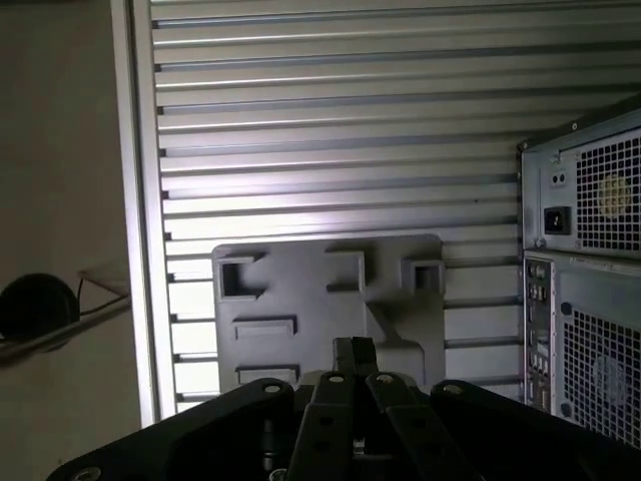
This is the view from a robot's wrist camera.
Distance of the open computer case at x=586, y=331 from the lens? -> 285 millimeters
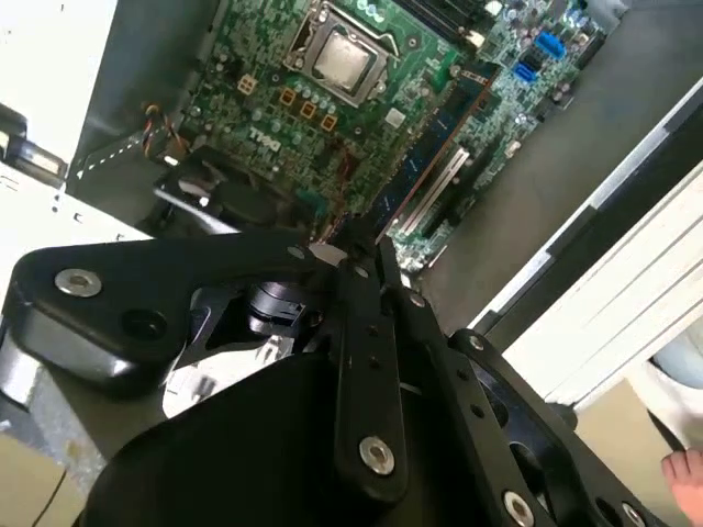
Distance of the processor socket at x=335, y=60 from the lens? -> 322 millimeters
